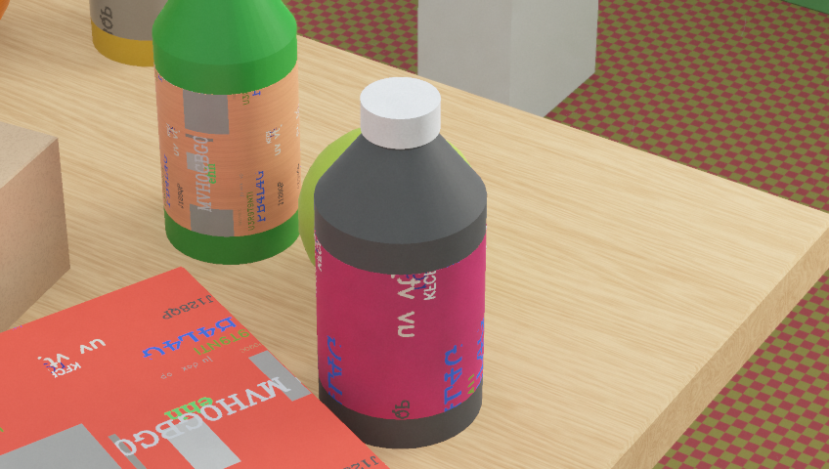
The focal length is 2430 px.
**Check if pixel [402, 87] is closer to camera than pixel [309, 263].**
yes

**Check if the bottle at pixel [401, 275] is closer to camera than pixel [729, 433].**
yes

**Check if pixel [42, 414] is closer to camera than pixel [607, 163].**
yes

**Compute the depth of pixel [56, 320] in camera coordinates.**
Roughly 987 mm from the viewpoint.

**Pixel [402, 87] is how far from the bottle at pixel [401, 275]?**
70 mm or so.

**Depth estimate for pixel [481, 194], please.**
Its depth is about 925 mm.

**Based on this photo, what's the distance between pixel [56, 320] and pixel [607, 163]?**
Estimated: 283 mm.

